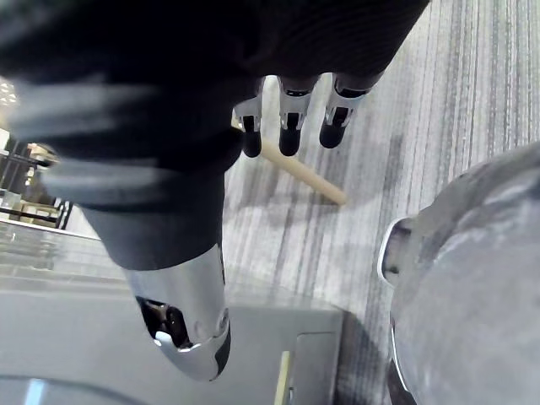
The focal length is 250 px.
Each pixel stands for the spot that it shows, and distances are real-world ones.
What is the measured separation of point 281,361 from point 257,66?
0.338 meters

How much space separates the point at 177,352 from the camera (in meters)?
0.076

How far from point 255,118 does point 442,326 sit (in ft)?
0.437

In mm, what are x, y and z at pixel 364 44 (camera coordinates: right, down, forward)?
(24, -40, 61)

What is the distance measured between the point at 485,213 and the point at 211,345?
0.106m

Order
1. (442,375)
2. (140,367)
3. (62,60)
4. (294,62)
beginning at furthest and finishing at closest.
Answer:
(140,367)
(442,375)
(294,62)
(62,60)

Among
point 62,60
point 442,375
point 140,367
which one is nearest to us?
point 62,60

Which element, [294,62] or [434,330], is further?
[434,330]

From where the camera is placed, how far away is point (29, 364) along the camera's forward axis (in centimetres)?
15.7

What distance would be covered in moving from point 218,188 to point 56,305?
0.191m

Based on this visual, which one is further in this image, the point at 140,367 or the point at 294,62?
the point at 140,367

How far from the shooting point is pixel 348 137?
0.471m

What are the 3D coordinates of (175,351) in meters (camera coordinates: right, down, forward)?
(-0.026, 0.042, 0.076)

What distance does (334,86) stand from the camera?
12.1 centimetres

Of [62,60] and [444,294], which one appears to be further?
[444,294]

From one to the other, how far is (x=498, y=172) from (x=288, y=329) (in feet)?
0.951

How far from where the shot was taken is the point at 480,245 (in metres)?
0.089

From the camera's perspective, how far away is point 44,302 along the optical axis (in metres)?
0.174

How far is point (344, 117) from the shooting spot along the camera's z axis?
14.3 cm

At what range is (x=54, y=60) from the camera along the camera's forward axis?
1.49 inches

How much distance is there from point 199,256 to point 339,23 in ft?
0.200

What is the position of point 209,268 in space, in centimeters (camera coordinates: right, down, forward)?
(-1.4, 1.5, 6.8)

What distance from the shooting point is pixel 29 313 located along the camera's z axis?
16.2cm
